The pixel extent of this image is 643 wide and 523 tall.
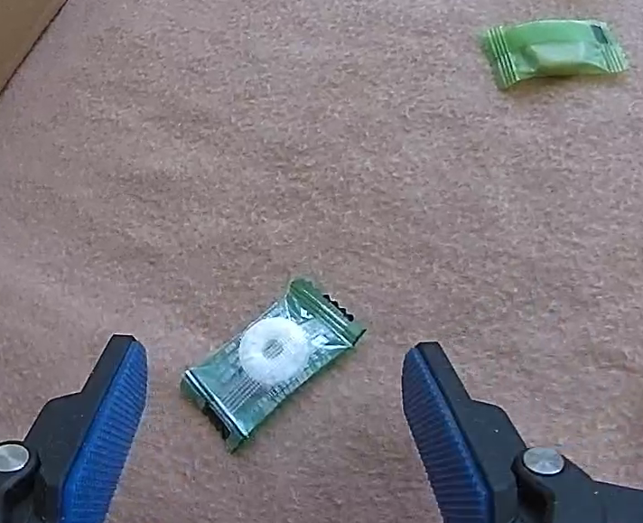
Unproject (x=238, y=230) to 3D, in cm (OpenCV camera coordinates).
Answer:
(-2.5, -0.9, 16.5)

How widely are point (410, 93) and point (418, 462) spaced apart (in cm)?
11.0

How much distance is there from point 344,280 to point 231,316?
1.31 inches

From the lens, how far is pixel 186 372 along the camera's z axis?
14.6 cm

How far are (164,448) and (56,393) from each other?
4.2 cm

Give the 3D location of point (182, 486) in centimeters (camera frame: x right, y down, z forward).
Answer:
(-3.6, 6.1, 13.7)

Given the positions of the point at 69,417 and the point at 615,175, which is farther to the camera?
the point at 615,175

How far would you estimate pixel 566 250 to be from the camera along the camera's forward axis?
14.0 cm

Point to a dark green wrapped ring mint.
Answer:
[274, 356]

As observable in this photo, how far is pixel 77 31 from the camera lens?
22.4 centimetres

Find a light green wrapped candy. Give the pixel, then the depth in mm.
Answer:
(553,53), 156 mm

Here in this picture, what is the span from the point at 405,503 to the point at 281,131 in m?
0.117

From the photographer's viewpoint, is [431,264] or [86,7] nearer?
[431,264]

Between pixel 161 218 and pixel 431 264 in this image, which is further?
pixel 161 218

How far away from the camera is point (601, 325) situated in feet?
0.428

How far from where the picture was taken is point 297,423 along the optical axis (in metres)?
0.139

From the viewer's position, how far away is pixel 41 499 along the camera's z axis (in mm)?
68

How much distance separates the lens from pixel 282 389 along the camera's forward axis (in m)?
0.140

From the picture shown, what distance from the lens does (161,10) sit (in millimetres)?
214
